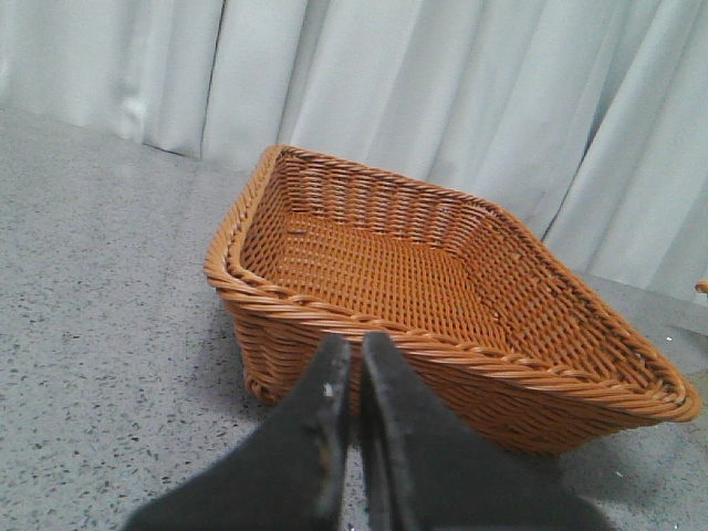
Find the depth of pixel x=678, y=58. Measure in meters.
0.609 meters.
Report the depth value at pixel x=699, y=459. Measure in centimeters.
34.0 centimeters.
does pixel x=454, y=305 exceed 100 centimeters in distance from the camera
No.
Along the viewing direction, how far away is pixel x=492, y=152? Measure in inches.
24.3 inches.
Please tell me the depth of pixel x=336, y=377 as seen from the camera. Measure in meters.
0.090 meters.
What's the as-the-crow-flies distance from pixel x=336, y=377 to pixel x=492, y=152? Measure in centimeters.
56.4 centimeters.
